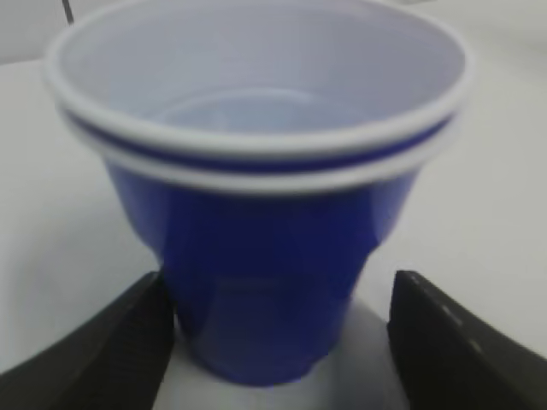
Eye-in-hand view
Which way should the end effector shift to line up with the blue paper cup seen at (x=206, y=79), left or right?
Confirmed: left.
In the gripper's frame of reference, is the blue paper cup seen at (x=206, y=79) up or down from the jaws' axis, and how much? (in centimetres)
Move 6.1 centimetres up.
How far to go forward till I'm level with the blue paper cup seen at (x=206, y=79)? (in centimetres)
About 1.2 centimetres along the axis.
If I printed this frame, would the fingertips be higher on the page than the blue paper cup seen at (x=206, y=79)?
No.
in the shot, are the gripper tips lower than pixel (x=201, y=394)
No.
